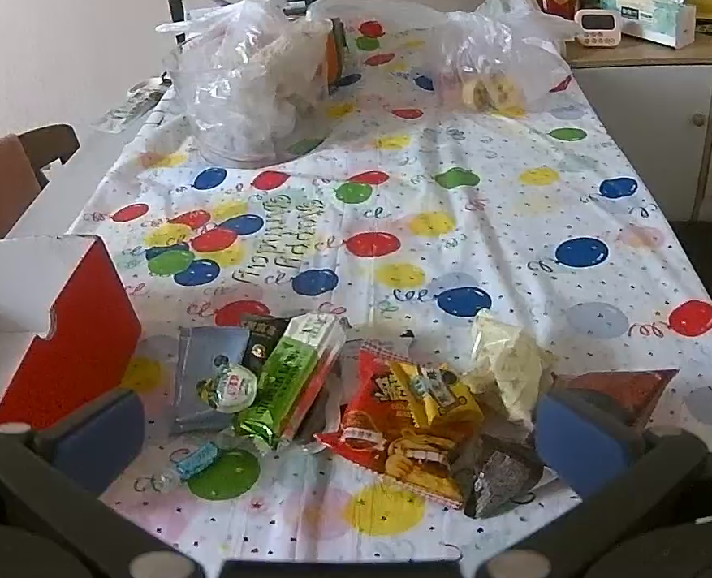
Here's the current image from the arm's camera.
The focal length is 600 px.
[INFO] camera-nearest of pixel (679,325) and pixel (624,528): pixel (624,528)
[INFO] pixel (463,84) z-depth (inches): 30
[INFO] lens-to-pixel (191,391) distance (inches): 17
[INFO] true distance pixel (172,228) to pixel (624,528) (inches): 25
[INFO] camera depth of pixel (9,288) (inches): 20
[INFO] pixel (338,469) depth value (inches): 15
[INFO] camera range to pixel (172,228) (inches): 26
